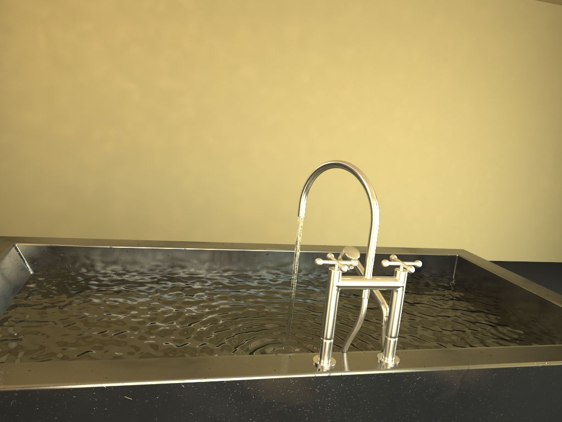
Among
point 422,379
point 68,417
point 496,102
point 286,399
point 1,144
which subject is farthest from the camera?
point 496,102

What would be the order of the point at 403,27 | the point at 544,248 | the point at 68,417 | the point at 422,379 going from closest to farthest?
the point at 68,417 < the point at 422,379 < the point at 403,27 < the point at 544,248

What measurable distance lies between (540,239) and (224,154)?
3.61 meters

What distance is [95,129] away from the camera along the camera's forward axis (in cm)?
400

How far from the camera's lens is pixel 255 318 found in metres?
1.60

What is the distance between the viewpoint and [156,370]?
3.35ft

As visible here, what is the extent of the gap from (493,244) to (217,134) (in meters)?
3.16

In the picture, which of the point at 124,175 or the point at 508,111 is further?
the point at 508,111

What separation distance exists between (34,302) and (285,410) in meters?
0.95

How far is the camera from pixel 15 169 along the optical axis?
391 cm

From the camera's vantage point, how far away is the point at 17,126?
3.85 m

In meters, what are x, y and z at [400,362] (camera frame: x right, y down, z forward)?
(0.28, 0.38, 1.16)

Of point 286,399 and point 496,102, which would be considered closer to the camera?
point 286,399

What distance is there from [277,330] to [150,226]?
9.74 ft

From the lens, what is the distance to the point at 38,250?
1.80m

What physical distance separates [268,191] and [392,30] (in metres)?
1.87

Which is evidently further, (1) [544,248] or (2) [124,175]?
(1) [544,248]

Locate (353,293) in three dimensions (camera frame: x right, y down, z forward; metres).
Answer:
(0.29, 0.36, 1.95)

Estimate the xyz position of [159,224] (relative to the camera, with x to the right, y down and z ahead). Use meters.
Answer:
(-1.07, 0.18, 4.28)

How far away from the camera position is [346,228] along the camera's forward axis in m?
4.74

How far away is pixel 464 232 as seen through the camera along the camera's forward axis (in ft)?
16.7

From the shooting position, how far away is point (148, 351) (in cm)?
132

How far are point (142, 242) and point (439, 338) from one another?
1165 mm
